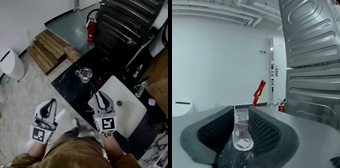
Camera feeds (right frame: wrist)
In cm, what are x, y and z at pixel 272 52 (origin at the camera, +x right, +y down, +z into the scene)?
(49.4, -87.7, 233.8)

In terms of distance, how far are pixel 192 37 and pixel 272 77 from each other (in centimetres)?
230.4

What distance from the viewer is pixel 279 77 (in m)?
2.507

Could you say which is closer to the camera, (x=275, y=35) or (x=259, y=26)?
(x=259, y=26)

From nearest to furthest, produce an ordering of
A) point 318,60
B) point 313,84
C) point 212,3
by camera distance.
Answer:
point 318,60
point 313,84
point 212,3

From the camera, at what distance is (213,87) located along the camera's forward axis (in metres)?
1.850

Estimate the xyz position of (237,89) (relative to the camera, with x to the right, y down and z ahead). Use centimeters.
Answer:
(-43.7, 14.0, 212.0)

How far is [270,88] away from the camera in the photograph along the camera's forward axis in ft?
8.331

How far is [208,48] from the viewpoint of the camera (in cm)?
167.6

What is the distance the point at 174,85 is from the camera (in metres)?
1.439

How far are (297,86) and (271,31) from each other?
232.6cm

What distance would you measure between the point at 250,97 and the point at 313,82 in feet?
6.029

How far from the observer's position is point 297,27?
62.1 cm

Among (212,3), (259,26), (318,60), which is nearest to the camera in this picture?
(318,60)

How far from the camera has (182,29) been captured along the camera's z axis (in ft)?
4.308

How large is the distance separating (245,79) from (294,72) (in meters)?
1.570

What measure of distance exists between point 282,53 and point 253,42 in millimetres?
949

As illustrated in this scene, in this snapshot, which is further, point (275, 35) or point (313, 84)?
point (275, 35)

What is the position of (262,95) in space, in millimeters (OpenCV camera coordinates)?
(166, 309, 2454)

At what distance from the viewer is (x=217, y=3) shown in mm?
1384

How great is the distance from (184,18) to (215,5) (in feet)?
2.907

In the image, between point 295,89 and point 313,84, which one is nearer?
point 313,84

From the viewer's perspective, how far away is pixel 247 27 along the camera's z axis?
2.032 m
